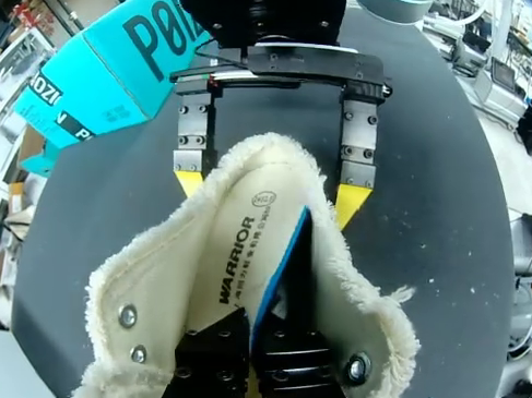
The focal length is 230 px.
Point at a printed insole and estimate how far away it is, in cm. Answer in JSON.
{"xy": [248, 205], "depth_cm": 12.5}
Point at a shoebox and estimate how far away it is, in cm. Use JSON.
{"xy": [105, 83], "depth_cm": 18.1}
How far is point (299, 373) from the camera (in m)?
0.07
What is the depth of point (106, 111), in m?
0.23
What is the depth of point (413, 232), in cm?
13.6
